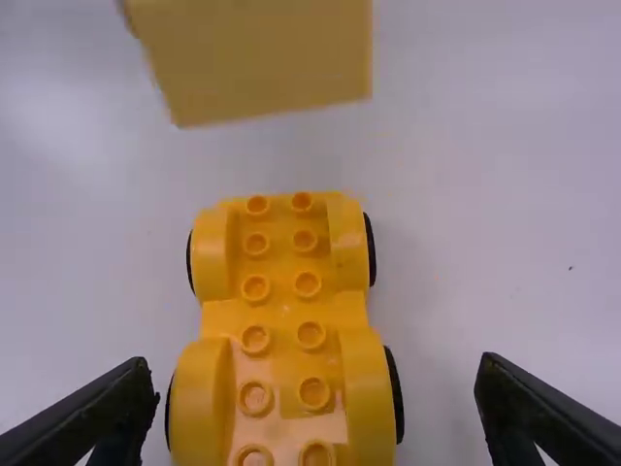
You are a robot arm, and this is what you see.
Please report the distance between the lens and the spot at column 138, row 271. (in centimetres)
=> around 15.2 cm
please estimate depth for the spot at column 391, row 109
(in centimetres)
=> around 19.8 cm
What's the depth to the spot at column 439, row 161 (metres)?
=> around 0.176 m
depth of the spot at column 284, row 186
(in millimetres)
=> around 172 mm
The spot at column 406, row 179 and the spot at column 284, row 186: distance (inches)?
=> around 2.1 in
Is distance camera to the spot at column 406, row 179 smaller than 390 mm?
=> yep
